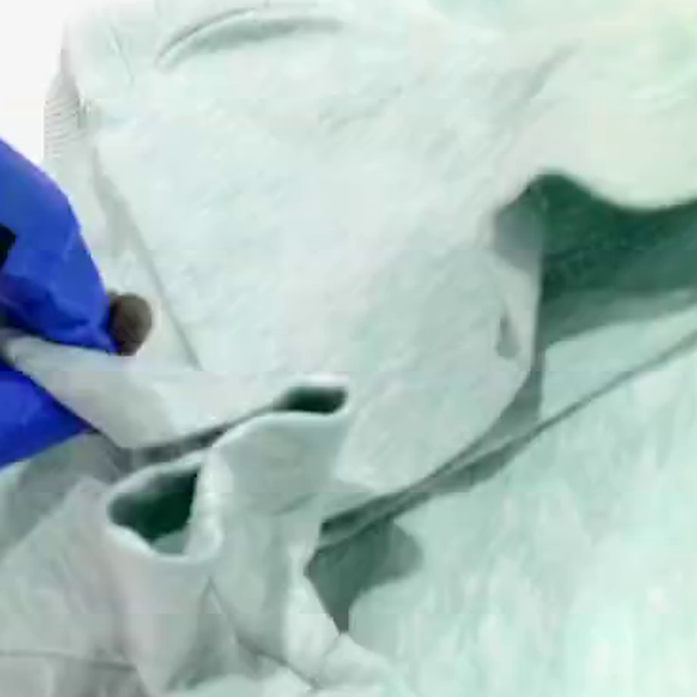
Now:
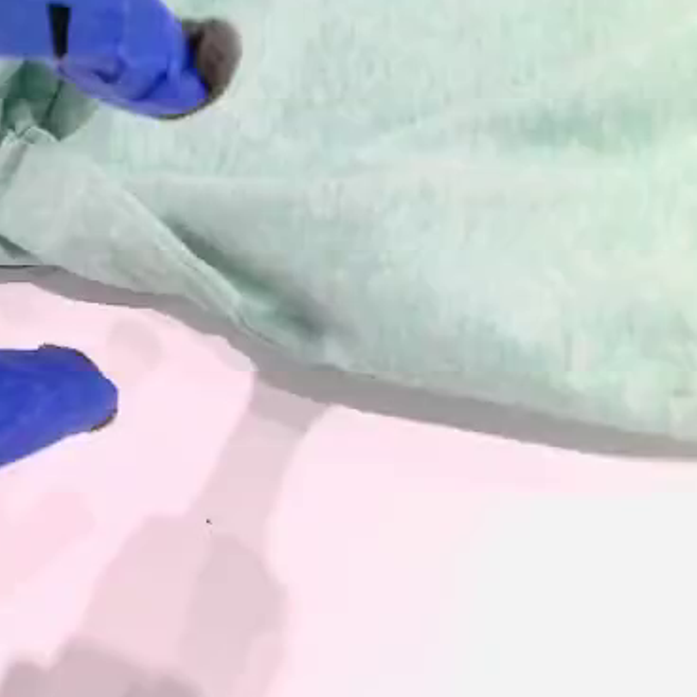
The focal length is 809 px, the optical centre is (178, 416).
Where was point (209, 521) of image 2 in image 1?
out of view
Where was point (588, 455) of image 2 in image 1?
out of view
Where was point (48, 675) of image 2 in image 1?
out of view
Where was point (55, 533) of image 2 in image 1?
out of view
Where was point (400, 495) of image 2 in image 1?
out of view
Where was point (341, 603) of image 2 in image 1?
out of view
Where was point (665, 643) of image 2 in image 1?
out of view
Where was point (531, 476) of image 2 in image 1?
out of view
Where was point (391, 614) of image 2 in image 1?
out of view
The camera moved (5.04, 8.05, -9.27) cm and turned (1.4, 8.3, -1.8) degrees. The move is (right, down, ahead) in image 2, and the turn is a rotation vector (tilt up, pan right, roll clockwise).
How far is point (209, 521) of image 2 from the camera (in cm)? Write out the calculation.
In image 1: out of view, so can't triangulate
Depth by eye ≈ 14.4 cm
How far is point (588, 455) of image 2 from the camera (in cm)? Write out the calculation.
In image 1: out of view, so can't triangulate
Depth by eye ≈ 11.9 cm
